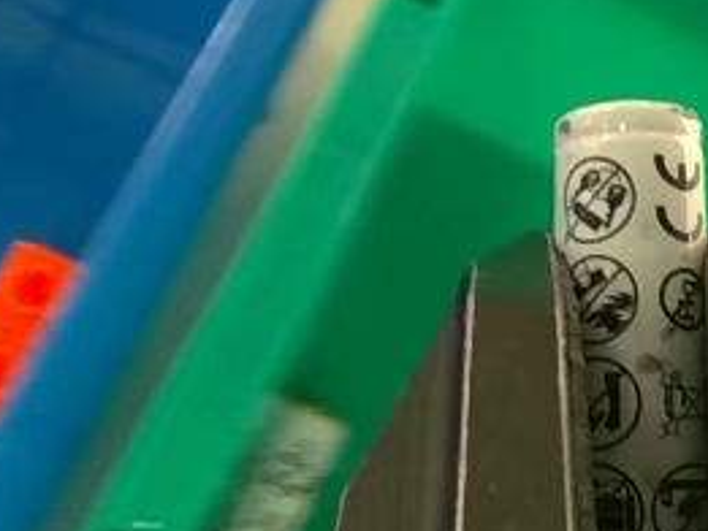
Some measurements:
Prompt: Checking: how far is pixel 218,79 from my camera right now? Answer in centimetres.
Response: 16.0

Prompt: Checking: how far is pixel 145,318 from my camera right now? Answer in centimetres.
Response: 15.1

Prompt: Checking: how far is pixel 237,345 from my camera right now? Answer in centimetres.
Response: 14.7

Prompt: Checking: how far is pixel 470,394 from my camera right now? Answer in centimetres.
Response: 6.7

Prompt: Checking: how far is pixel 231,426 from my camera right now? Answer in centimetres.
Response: 14.4

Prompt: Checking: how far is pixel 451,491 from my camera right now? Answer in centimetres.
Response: 6.1

